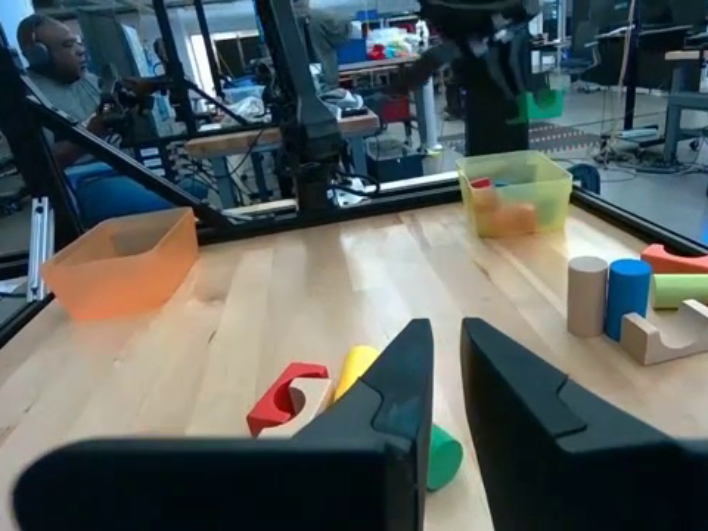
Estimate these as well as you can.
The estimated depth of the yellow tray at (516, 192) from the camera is 0.568 m.
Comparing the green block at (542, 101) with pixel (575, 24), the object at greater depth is pixel (575, 24).
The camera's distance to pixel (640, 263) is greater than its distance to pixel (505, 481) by 0.280 m.
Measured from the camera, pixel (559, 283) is 0.467 m away.
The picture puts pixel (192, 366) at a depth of 0.442 m.
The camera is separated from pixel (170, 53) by 2.005 m.
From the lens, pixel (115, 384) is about 0.435 m away.
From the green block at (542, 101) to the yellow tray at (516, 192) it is 0.119 m.
